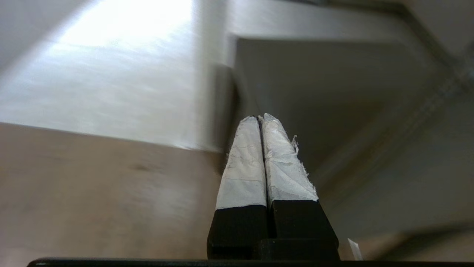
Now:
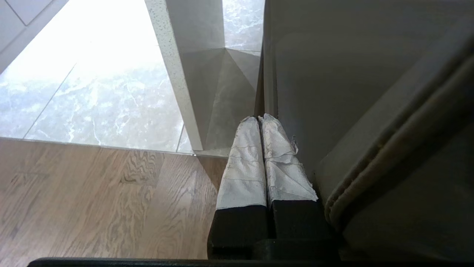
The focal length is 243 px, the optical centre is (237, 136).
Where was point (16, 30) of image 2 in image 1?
[32, 29]
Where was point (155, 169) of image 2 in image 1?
[164, 160]
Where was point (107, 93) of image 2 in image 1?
[118, 92]
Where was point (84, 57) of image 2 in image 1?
[96, 60]
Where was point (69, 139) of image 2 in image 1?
[82, 129]
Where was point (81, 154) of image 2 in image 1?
[93, 142]
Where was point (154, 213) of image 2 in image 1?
[164, 197]
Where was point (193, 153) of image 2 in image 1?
[198, 149]
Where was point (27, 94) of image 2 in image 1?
[39, 86]
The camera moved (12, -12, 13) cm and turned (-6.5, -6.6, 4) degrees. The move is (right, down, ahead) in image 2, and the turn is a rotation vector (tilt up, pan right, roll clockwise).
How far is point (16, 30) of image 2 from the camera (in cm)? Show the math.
Same point in image 1: (32, 29)
Lens distortion: small
With the camera's turn undone = (32, 29) rotated by (6.5, 6.6, -4) degrees = (60, 19)
Shift in x = 60 − 16 = 44 px
Pixels from centre = 60 − 237 = -177 px
Depth = (focal length × move right − pixels from centre × move ahead) ÷ shift = (243 × 12 − (-177) × 13) ÷ 44 = (2916 − (-2301)) ÷ 44 = 5217 ÷ 44 = 118.6 cm
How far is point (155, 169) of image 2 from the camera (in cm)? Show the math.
Same point in image 1: (164, 160)
Lens distortion: small
With the camera's turn undone = (164, 160) rotated by (6.5, 6.6, -4) degrees = (195, 136)
Shift in x = 195 − 155 = 40 px
Pixels from centre = 195 − 237 = -42 px
Depth = (focal length × move right − pixels from centre × move ahead) ÷ shift = (243 × 12 − (-42) × 13) ÷ 40 = (2916 − (-546)) ÷ 40 = 3462 ÷ 40 = 86.5 cm
